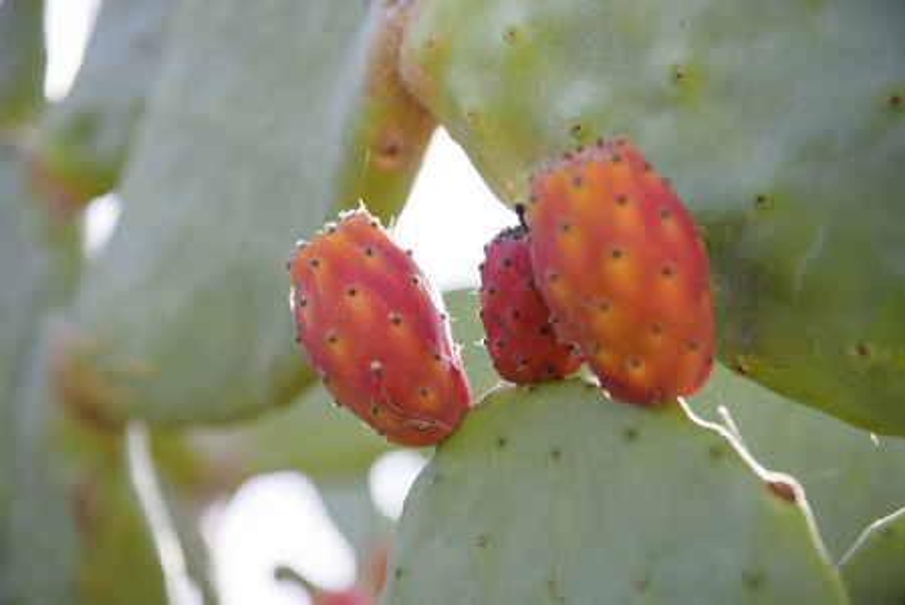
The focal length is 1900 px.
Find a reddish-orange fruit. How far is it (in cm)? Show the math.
Location: (623, 273)
Opposite edges: (577, 152), (672, 398)
Size in the image = sqrt((672 - 577)^2 + (398 - 152)^2) = 264 px
Real size ≈ 7.2 cm
Depth = focal length * real size / size in the image = 1900 * 7.2 / 264 = 51.8 cm
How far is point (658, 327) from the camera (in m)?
0.524
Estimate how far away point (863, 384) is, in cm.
56.9
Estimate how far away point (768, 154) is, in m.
0.580
